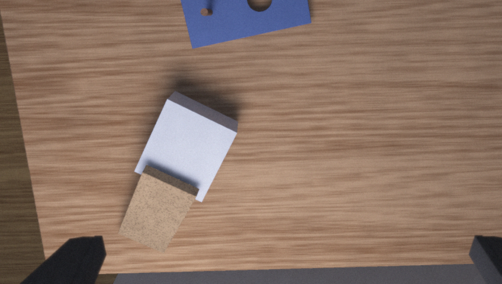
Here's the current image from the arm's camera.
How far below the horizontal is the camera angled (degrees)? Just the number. 74
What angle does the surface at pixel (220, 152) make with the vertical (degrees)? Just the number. 90
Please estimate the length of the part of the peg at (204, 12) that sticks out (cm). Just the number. 5.9
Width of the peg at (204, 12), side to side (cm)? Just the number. 0.7
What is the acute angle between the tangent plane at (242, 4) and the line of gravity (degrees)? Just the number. 90
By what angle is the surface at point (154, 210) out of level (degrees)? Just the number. 28
